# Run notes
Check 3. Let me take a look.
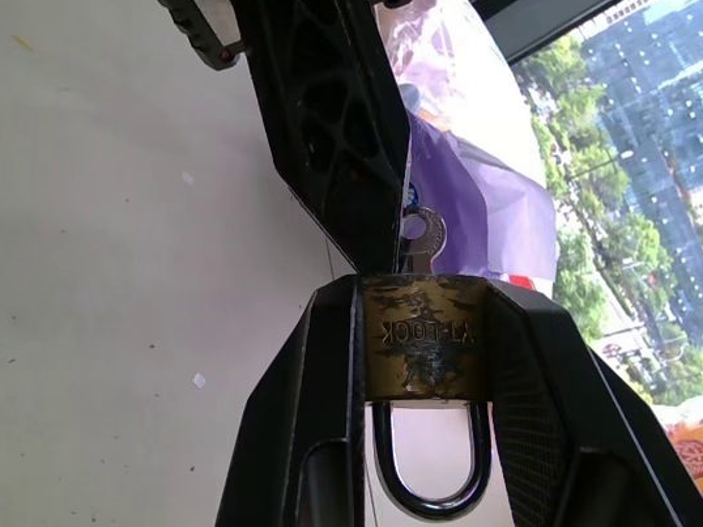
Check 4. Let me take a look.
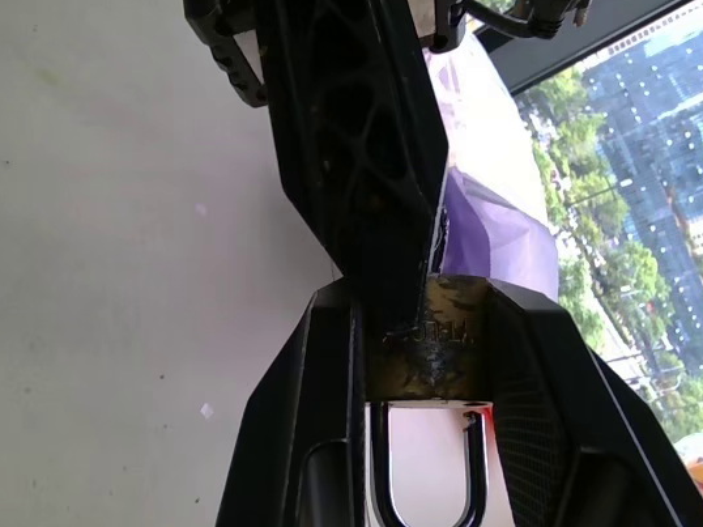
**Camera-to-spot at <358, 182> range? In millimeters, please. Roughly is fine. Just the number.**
88

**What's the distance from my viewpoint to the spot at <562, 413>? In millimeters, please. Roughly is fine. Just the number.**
62

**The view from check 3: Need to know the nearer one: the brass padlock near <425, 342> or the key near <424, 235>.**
brass padlock

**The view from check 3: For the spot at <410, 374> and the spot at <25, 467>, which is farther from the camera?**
spot at <25, 467>

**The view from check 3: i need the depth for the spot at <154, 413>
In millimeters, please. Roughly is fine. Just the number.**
191

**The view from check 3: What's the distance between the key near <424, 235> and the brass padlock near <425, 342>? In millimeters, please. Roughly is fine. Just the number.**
32

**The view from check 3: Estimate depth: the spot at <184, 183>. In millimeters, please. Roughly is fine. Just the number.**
246

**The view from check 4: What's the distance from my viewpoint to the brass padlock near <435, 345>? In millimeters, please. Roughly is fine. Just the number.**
90

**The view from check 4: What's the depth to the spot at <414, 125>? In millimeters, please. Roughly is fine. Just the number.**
84

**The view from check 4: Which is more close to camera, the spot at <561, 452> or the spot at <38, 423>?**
spot at <561, 452>

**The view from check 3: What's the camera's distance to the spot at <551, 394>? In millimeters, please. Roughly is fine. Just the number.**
63

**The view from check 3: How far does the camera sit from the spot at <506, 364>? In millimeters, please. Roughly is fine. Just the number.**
81

